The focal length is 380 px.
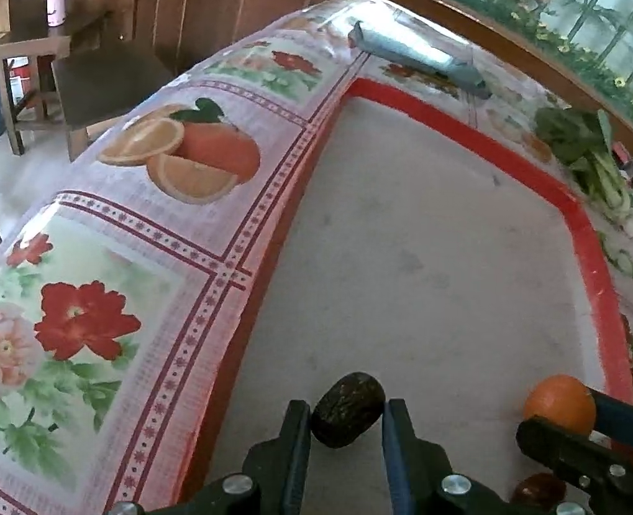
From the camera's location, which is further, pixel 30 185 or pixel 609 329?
pixel 30 185

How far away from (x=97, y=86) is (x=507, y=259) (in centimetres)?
86.7

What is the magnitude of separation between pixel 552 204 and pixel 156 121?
0.934 feet

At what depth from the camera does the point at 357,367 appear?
0.145 m

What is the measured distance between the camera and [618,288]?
0.830 feet

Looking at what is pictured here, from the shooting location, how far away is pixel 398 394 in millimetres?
143

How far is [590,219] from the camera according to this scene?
30.5 centimetres

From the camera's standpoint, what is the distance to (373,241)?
0.619 feet

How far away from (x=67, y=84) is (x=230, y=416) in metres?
0.896

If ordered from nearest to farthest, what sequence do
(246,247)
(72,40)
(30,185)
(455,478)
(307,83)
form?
(455,478) → (246,247) → (307,83) → (72,40) → (30,185)

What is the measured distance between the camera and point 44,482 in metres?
0.085

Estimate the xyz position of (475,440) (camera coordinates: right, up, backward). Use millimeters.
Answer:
(68, -76, -139)

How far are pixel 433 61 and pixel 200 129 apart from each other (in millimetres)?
305

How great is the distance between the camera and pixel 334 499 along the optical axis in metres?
0.111

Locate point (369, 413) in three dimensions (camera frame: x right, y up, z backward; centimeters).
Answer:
(1.7, -4.9, -11.3)

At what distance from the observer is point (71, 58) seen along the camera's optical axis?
0.750 m

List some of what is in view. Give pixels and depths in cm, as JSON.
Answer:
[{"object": "dark fruit", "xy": [349, 410], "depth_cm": 11.1}]

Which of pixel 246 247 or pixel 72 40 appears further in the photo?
pixel 72 40
